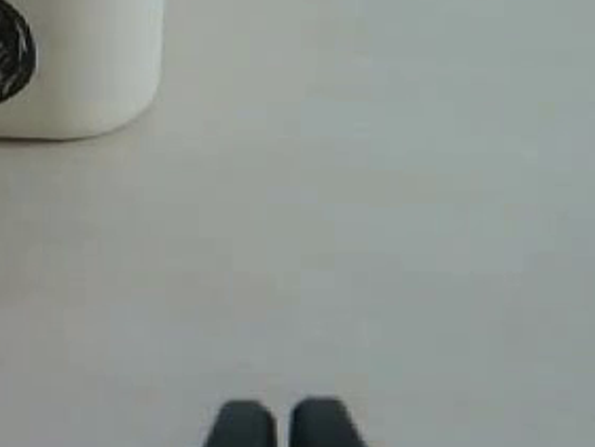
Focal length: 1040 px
I'd like to know which is nearer the camera: the surface at (134, 60) or the surface at (553, 399).
Answer:
The surface at (553, 399) sits closer.
What's the range from the camera to the surface at (494, 85)?
Answer:
Depth: 55.1 centimeters.
What's the camera's distance to the surface at (56, 261)?
Answer:
The surface at (56, 261) sits about 41.3 centimeters away.
